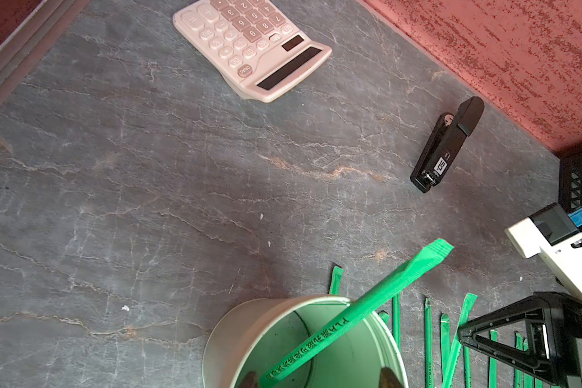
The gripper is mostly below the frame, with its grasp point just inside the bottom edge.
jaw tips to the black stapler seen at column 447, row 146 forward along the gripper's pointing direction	33.1 centimetres
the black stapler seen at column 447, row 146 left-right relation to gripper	right
